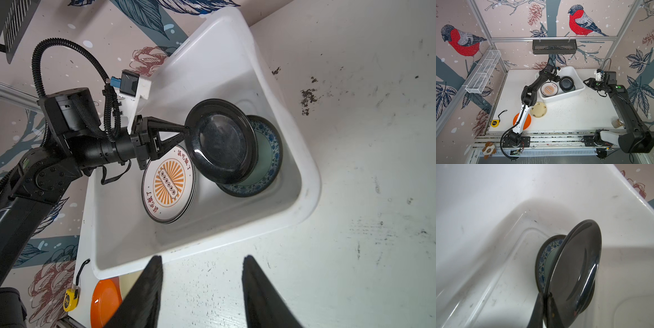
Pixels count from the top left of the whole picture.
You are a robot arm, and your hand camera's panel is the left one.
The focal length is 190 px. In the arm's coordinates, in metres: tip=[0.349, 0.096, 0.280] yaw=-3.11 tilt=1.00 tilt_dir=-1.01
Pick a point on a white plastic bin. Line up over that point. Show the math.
White plastic bin: at (310, 177)
Spot straight below the gripper: (305, 239)
Offset right in the picture ≈ 0.041 m
Offset up in the picture ≈ 0.057 m
Picture right, in the arm's axes = (cos(yaw), sin(yaw)) = (cos(-3.11), sin(-3.11)) = (-1.000, -0.032)
Picture up, in the arm's axes = (-sin(yaw), cos(yaw)) = (0.032, -1.000)
Move = offset right * picture right + offset up * picture up = 0.041 * (-1.000, -0.032) + 0.057 * (0.032, -1.000) = (-0.039, -0.058) m
Goal = tip + move = (0.349, 0.096) + (-0.039, -0.058) = (0.310, 0.038) m
Length of the move = sqrt((-0.039)^2 + (-0.058)^2) = 0.070 m
Already lined up (within 0.02 m)? 0.070 >= 0.02, so no
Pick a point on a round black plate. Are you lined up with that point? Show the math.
Round black plate: at (222, 140)
Spot straight below the gripper: (305, 239)
Offset right in the picture ≈ -0.094 m
Offset up in the picture ≈ 0.154 m
Picture right, in the arm's axes = (cos(yaw), sin(yaw)) = (cos(-3.11), sin(-3.11)) = (-1.000, -0.032)
Picture up, in the arm's axes = (-sin(yaw), cos(yaw)) = (0.032, -1.000)
Move = offset right * picture right + offset up * picture up = -0.094 * (-1.000, -0.032) + 0.154 * (0.032, -1.000) = (0.099, -0.151) m
Goal = tip + move = (0.349, 0.096) + (0.099, -0.151) = (0.448, -0.055) m
Length of the move = sqrt(0.099^2 + (-0.151)^2) = 0.181 m
Lined up (within 0.02 m)? 0.181 >= 0.02, so no
